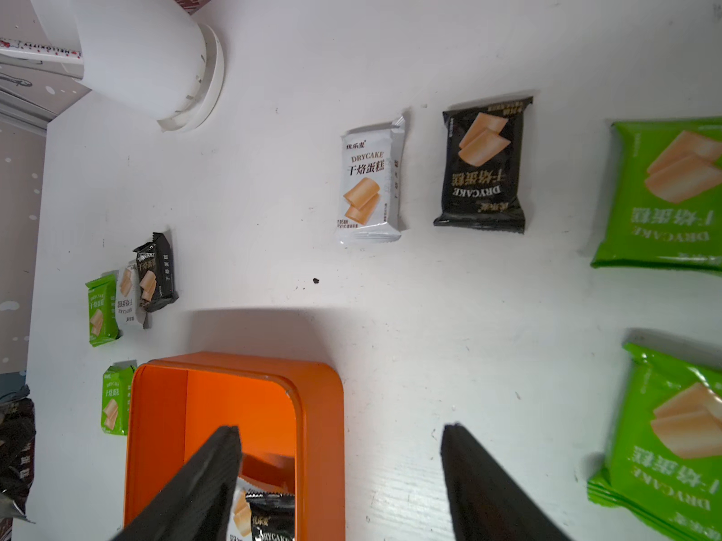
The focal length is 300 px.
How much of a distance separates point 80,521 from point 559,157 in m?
0.630

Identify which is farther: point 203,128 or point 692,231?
point 203,128

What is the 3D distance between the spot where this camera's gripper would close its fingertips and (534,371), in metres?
0.144

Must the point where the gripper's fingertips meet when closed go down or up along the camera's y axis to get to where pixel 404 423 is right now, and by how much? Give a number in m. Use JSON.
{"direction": "down", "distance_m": 0.050}

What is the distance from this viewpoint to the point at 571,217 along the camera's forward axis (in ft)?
0.621

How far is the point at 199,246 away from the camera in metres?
0.318

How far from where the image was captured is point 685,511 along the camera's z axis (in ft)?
0.493

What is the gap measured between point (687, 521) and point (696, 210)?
0.133m

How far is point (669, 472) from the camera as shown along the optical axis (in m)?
0.154

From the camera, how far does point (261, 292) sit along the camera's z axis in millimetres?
278

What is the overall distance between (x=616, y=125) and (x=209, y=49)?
0.364 meters

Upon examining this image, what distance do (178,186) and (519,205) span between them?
351mm

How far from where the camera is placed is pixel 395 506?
0.214 metres

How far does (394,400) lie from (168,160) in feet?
1.188

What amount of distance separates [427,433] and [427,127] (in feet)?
0.662

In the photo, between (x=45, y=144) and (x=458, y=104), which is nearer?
(x=458, y=104)

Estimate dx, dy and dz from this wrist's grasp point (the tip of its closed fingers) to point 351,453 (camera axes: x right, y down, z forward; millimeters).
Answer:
(-1, 79, 134)

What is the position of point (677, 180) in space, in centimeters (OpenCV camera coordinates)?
(15.4, -4.2, 16.1)

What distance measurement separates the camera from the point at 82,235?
1.399ft

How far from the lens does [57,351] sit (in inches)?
16.89

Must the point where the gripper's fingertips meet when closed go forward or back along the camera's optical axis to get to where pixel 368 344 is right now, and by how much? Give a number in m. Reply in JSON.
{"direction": "forward", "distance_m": 0.137}

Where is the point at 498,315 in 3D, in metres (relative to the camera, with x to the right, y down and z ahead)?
(0.086, 0.026, 0.200)

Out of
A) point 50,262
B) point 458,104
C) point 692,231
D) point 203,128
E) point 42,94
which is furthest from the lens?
point 42,94

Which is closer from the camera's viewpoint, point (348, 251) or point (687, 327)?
point (687, 327)

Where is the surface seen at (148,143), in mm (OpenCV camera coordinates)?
(-282, -157, 377)

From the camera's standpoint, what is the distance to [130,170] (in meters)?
0.389

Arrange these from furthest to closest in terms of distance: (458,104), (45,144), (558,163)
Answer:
1. (45,144)
2. (458,104)
3. (558,163)
